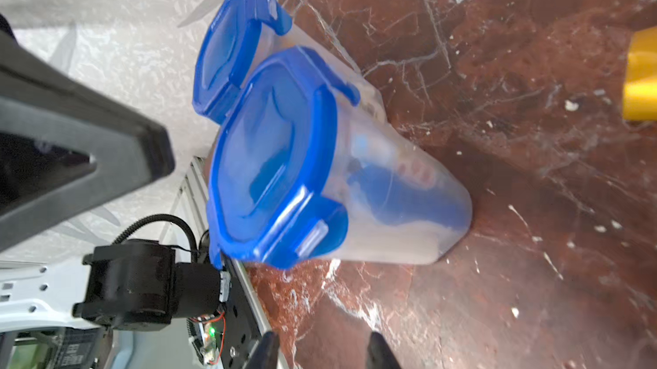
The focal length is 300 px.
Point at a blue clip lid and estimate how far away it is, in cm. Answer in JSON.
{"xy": [274, 222], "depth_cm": 10.4}
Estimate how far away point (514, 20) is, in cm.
20.5
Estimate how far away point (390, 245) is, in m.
0.153
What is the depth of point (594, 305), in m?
0.146
